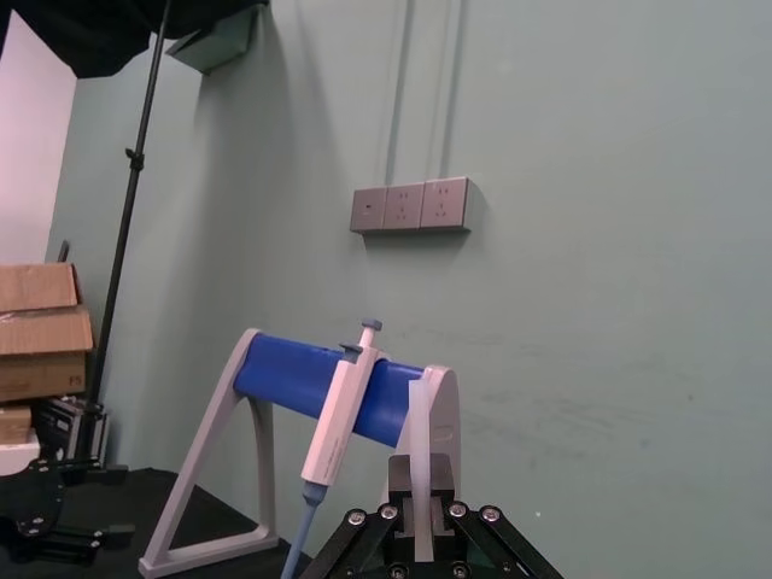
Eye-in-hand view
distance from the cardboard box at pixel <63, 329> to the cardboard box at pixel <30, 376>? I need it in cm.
18
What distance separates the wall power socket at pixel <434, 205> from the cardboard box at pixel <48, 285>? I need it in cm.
146
